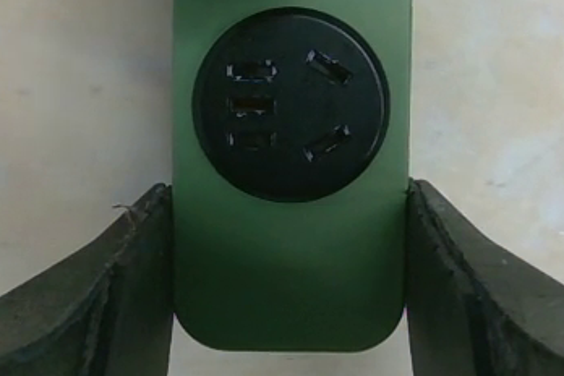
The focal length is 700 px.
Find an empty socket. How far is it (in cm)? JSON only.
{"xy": [290, 104], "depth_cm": 12.9}
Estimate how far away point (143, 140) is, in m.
0.165
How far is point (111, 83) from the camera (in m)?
0.164
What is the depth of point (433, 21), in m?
0.163
